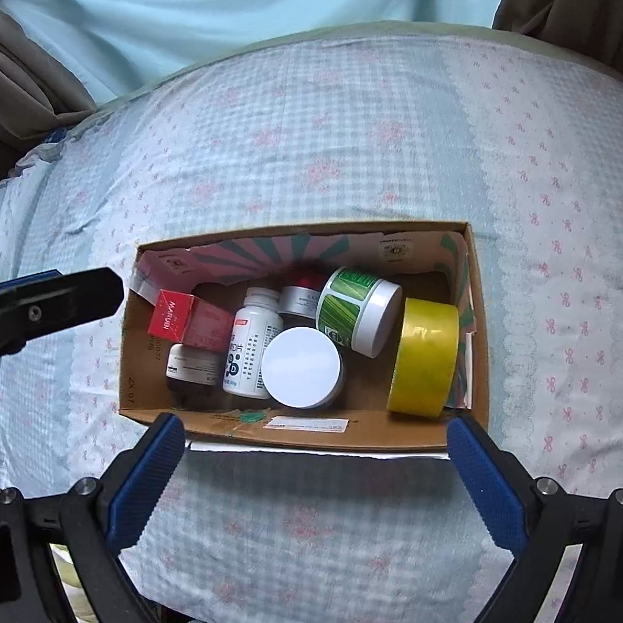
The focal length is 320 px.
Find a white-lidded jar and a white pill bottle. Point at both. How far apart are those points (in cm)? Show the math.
White-lidded jar: pixel (302, 368), depth: about 26.7 cm
White pill bottle: pixel (253, 344), depth: about 29.6 cm
Gap across the image: about 5.1 cm
Depth gap = 29.6 - 26.7 = 2.9 cm
Total distance = sqrt(gap across the image^2 + depth gap^2) = sqrt(5.1^2 + 2.9^2) = 5.9 cm
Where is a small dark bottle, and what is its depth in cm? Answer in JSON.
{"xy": [191, 369], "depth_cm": 30.2}
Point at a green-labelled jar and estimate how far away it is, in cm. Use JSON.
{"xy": [357, 310], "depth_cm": 25.6}
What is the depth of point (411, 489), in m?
0.28
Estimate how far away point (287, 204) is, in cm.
36.7
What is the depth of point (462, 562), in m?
0.24
